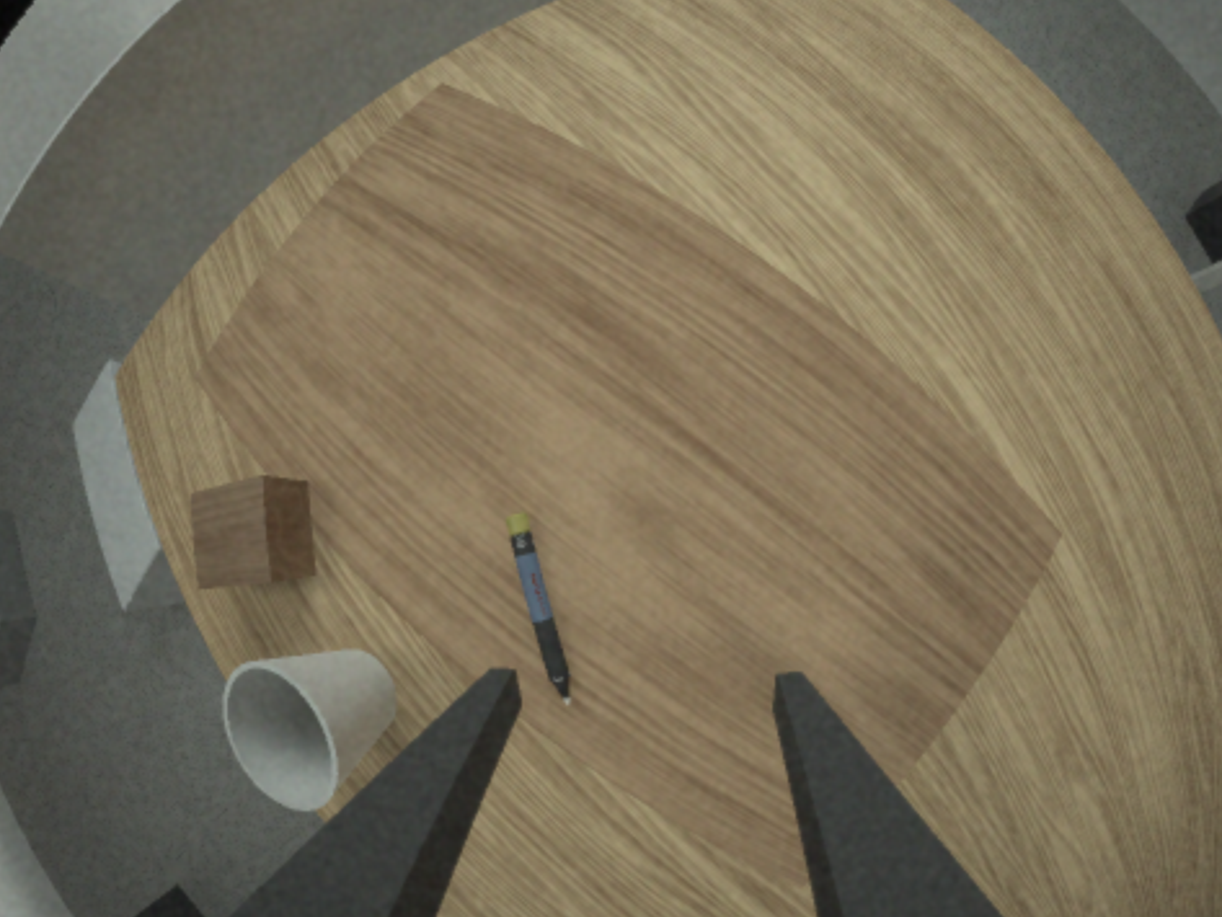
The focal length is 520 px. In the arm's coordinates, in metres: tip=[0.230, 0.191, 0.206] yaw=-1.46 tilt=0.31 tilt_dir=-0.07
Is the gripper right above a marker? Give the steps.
Marker: at (538, 603)
Spot straight below the gripper: (650, 606)
Gap right in the picture: about -0.053 m
Gap up in the picture: about 0.003 m
Picture right, in the arm's axes = (cos(yaw), sin(yaw)) = (cos(-1.46), sin(-1.46)) = (0.111, -0.994)
Picture up, in the arm's axes = (-sin(yaw), cos(yaw)) = (0.994, 0.111)
Move = gap right * picture right + gap up * picture up = -0.053 * (0.111, -0.994) + 0.003 * (0.994, 0.111) = (-0.003, 0.053) m
New position = tip + move = (0.230, 0.191) + (-0.003, 0.053) = (0.227, 0.244) m
Distance to move = sqrt((-0.003)^2 + 0.053^2) = 0.053 m
Lined up (within 0.02 m)? 0.053 >= 0.02, so no
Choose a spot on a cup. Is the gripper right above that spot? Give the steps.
Cup: at (293, 732)
Spot straight below the gripper: (650, 606)
Gap right in the picture: about -0.189 m
Gap up in the picture: about -0.070 m
Picture right, in the arm's axes = (cos(yaw), sin(yaw)) = (cos(-1.46), sin(-1.46)) = (0.111, -0.994)
Picture up, in the arm's axes = (-sin(yaw), cos(yaw)) = (0.994, 0.111)
Move = gap right * picture right + gap up * picture up = -0.189 * (0.111, -0.994) + (-0.070) * (0.994, 0.111) = (-0.091, 0.180) m
New position = tip + move = (0.230, 0.191) + (-0.091, 0.180) = (0.139, 0.371) m
Distance to move = sqrt((-0.091)^2 + 0.180^2) = 0.202 m
Lined up (within 0.02 m)? 0.202 >= 0.02, so no
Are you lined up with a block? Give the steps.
Block: at (251, 533)
Spot straight below the gripper: (650, 606)
Gap right in the picture: about -0.205 m
Gap up in the picture: about 0.034 m
Picture right, in the arm's axes = (cos(yaw), sin(yaw)) = (cos(-1.46), sin(-1.46)) = (0.111, -0.994)
Picture up, in the arm's axes = (-sin(yaw), cos(yaw)) = (0.994, 0.111)
Move = gap right * picture right + gap up * picture up = -0.205 * (0.111, -0.994) + 0.034 * (0.994, 0.111) = (0.011, 0.208) m
New position = tip + move = (0.230, 0.191) + (0.011, 0.208) = (0.241, 0.399) m
Distance to move = sqrt(0.011^2 + 0.208^2) = 0.208 m
Lined up (within 0.02 m)? 0.208 >= 0.02, so no
